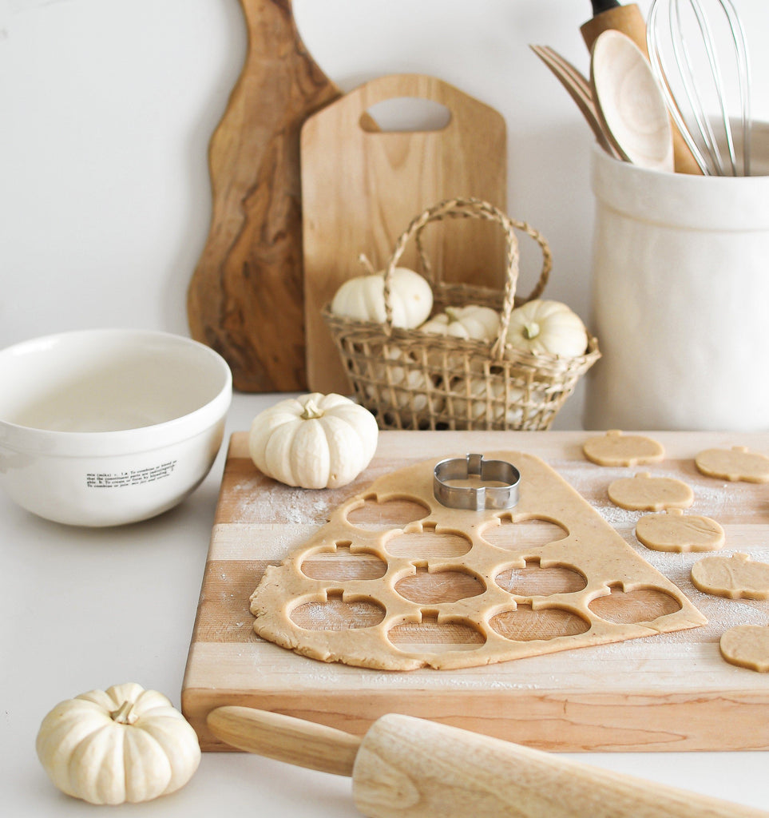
From this photo, how wide is the wooden spoon at [631, 101]?
Answer:
0.055 m
The length of the metal cookie cutter at [479, 492] is what?
Answer:
0.065 m
Confirm or deny: the small white pumpkin on counter at [118, 746] is wider than 0.2 m. Answer yes or no.
Answer:
no
Identify the one closer to the camera: the metal cookie cutter at [479, 492] or the small white pumpkin on counter at [118, 746].
Answer:
the small white pumpkin on counter
